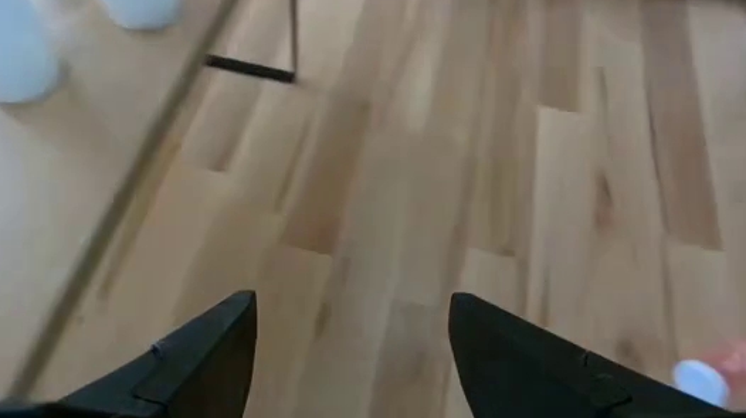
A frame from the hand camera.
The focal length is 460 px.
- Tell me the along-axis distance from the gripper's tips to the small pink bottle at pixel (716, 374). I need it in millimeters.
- Around 123 mm
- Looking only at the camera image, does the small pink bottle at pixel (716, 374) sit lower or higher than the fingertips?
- Lower
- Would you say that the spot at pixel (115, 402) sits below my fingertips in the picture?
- Yes
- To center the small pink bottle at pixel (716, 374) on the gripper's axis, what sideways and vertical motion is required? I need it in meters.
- Right by 0.218 m / down by 0.110 m
